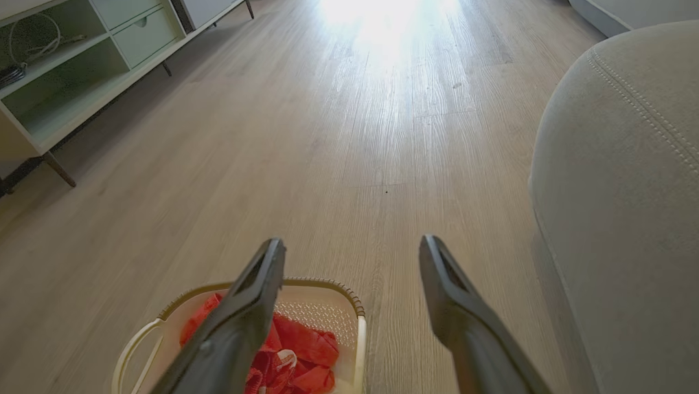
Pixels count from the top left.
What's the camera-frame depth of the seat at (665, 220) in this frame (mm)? 250 mm
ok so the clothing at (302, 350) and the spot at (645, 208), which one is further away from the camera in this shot The clothing at (302, 350)
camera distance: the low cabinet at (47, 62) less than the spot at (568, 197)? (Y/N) N
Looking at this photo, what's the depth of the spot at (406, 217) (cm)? 72.3 cm
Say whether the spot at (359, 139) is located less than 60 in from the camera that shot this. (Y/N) Y
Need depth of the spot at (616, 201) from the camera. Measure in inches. 12.0 in
